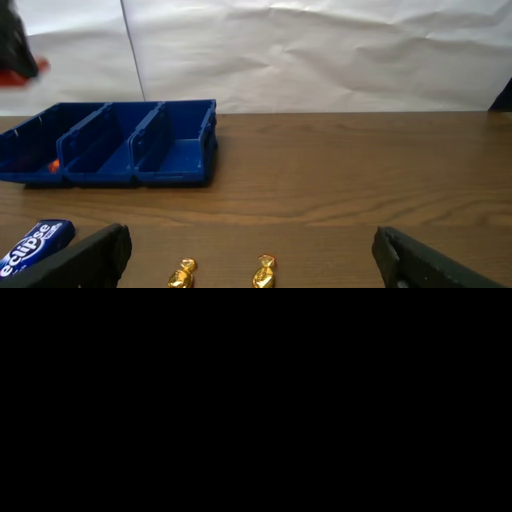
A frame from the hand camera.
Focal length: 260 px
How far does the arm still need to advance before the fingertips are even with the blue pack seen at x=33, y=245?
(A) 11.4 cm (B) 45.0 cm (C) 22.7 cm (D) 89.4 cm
(A) 11.4 cm

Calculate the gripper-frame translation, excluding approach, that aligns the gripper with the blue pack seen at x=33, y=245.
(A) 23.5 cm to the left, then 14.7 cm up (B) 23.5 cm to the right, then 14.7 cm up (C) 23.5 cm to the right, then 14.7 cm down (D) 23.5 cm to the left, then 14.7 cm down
(D) 23.5 cm to the left, then 14.7 cm down

